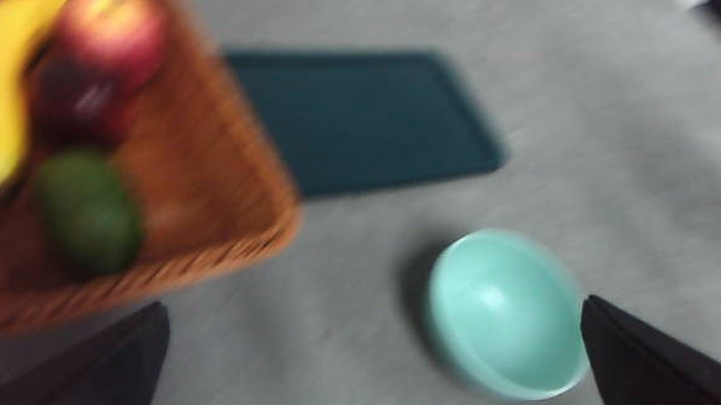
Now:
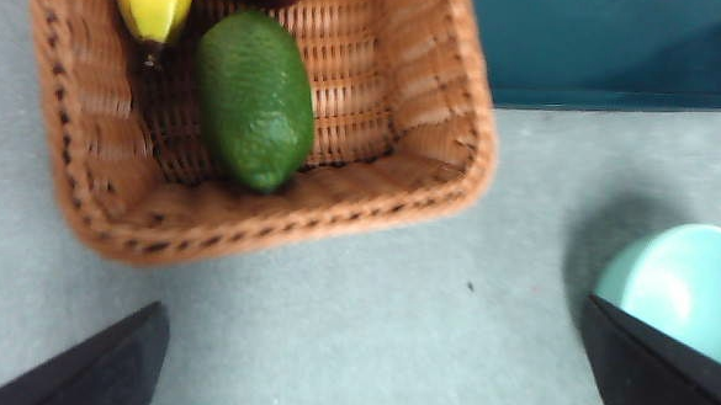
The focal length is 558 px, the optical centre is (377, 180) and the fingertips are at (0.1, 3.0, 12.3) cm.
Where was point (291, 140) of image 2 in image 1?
[125, 229]
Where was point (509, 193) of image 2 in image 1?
[338, 260]
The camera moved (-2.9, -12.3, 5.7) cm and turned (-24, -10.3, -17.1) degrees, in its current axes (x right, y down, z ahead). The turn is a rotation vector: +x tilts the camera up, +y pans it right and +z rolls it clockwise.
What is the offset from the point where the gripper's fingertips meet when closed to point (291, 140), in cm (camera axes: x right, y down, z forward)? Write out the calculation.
Match in image 1: (125, 229)
Lens distortion: small
With the camera's turn undone = (125, 229) rotated by (24, 10.3, 17.1) degrees = (256, -69)
Shift in y = -69 − 140 = -209 px
Pixels from centre = -69 − 180 = -249 px
Depth = (focal length × move down − pixels from centre × move ahead) / shift = (558 × (-12.3) − (-249) × 5.7) / (-209) = (-6863.4 − (-1419.3)) / (-209) = -5444.1 / (-209) = 26.0 cm
Right of the camera = (x − centre x) × depth / focal length = (291 − 377) × 26.0 / 558 = -4.0 cm
Down from the camera = (y − centre y) × depth / focal length = (140 − 180) × 26.0 / 558 = -1.9 cm
From the fingertips = (right, down, depth) − fingertips = (-4.0, -1.9, 26.0) − (0.1, 3.0, 12.3) = (-4.1, -4.9, 13.7) cm
Between the fingers? no
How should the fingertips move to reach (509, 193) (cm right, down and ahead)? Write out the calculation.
Match in image 1: (338, 260)
Lens distortion: small
With the camera's turn undone = (338, 260) rotated by (24, 10.3, 17.1) degrees = (452, 24)
Shift in y = 24 − 193 = -169 px
Pixels from centre = 24 − 180 = -156 px
Depth = (focal length × move down − pixels from centre × move ahead) / shift = (558 × (-12.3) − (-156) × 5.7) / (-169) = (-6863.4 − (-889.2)) / (-169) = -5974.2 / (-169) = 35.4 cm
Right of the camera = (x − centre x) × depth / focal length = (509 − 377) × 35.4 / 558 = 8.4 cm
Down from the camera = (y − centre y) × depth / focal length = (193 − 180) × 35.4 / 558 = 0.8 cm
From the fingertips = (right, down, depth) − fingertips = (8.4, 0.8, 35.4) − (0.1, 3.0, 12.3) = (8.3, -2.2, 23.1) cm
Between the fingers? no
